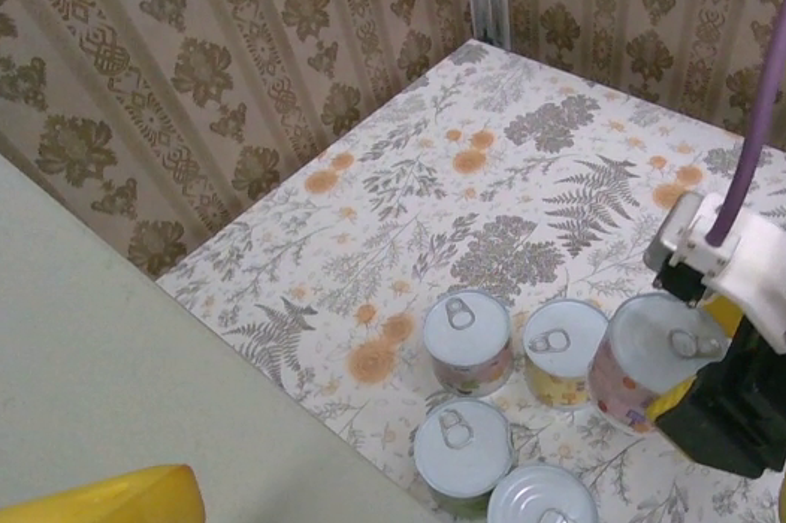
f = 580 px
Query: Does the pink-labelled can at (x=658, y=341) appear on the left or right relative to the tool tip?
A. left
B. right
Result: B. right
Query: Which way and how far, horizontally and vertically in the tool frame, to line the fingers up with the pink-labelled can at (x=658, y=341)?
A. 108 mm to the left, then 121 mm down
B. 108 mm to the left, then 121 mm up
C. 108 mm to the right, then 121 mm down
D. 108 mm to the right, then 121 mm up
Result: C. 108 mm to the right, then 121 mm down
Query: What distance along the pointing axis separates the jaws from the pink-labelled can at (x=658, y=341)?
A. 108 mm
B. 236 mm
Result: B. 236 mm
